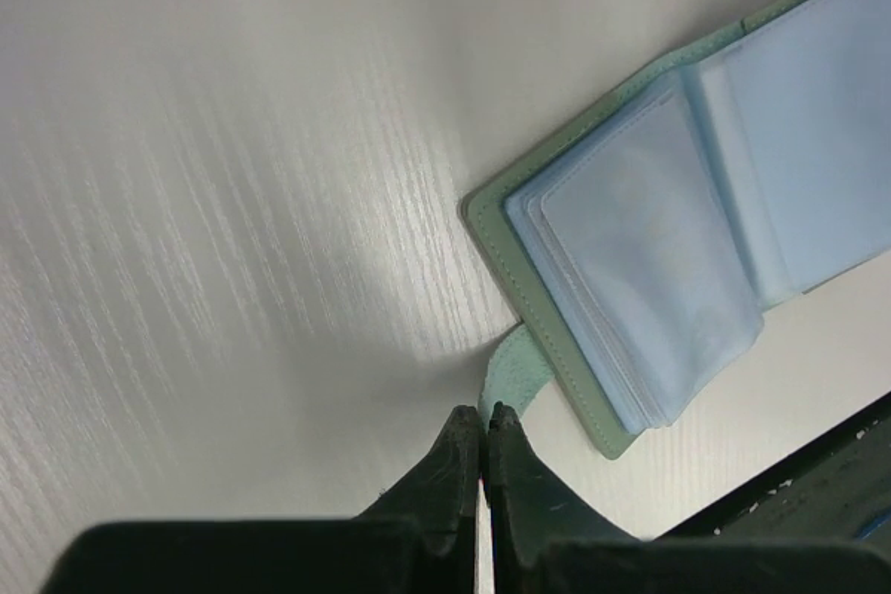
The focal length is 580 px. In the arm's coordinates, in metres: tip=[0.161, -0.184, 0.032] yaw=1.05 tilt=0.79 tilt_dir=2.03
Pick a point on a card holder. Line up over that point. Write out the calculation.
Card holder: at (768, 155)
Going straight down, the gripper lands at: (451, 397)
Error right in the image ≈ 0.106 m
Error up in the image ≈ 0.069 m
Image right, in the arm's axes = (cos(yaw), sin(yaw)) = (cos(1.05), sin(1.05)) = (0.498, 0.867)
Image up, in the arm's axes = (-sin(yaw), cos(yaw)) = (-0.867, 0.498)
Move = error right × image right + error up × image up = 0.106 × (0.498, 0.867) + 0.069 × (-0.867, 0.498) = (-0.007, 0.126) m
Goal = tip + move = (0.161, -0.184) + (-0.007, 0.126) = (0.154, -0.058) m
Length of the move = √((-0.007)² + 0.126²) = 0.126 m
Lined up before the move (within 0.02 m)? 0.126 ≥ 0.02, so no
